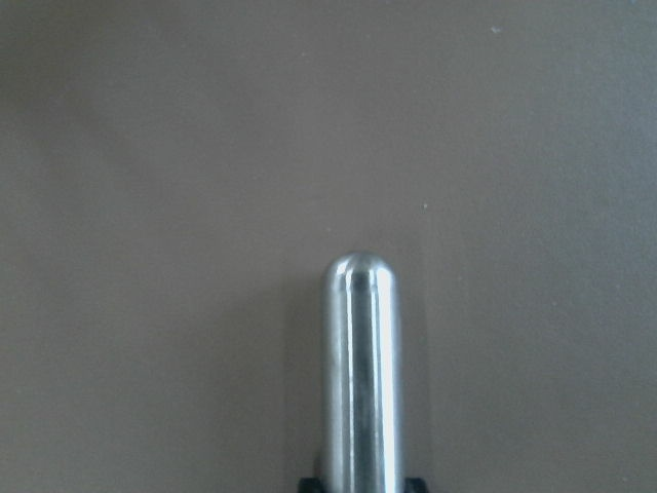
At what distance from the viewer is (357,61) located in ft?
0.546

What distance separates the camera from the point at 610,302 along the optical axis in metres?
0.159

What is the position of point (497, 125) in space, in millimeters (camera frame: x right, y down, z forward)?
(58, -42, 164)

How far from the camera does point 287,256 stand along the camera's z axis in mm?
160

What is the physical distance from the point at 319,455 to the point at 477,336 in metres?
0.065

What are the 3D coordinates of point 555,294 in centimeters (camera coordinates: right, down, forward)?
(7.6, 1.5, 15.9)

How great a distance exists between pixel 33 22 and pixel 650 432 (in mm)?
253

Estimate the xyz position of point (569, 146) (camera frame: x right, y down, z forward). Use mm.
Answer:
(82, -35, 164)

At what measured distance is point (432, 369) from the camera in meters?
0.157

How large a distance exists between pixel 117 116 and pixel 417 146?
0.340ft

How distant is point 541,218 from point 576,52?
0.060m

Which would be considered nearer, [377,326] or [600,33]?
[377,326]

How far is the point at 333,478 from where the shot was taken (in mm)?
143

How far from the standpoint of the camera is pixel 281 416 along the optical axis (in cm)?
15.5

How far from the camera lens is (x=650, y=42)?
167 millimetres

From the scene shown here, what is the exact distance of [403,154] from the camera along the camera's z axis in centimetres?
16.3

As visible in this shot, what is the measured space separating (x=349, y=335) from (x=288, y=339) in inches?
0.89

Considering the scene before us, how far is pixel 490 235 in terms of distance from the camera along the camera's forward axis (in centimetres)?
16.1

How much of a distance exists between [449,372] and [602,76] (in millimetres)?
115
